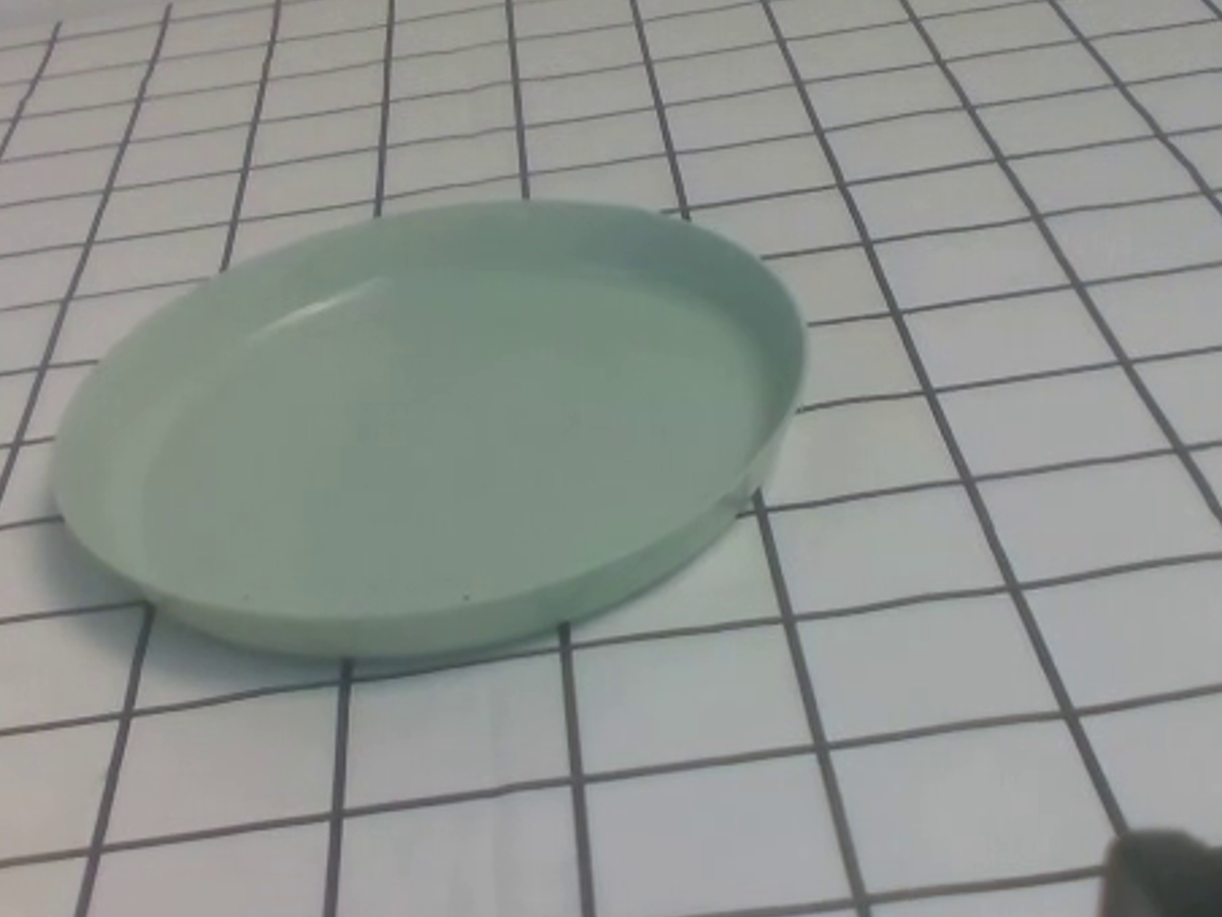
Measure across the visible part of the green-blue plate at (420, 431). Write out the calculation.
Real span ≈ 18.6 cm
Edges: (51, 492), (805, 379)
Span in pixels = √((805 − 51)² + (492 − 379)²) = 762 px
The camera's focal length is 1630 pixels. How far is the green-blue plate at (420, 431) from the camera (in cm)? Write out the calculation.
Depth = focal length × real span / span in pixels = 1630 × 18.6 / 762 = 39.8 cm
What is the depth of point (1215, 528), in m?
0.37
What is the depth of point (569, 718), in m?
0.35
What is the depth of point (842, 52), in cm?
57.8
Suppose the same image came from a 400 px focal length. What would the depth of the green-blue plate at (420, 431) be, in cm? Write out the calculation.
Depth = focal length × real span / span in pixels = 400 × 18.6 / 762 = 9.8 cm
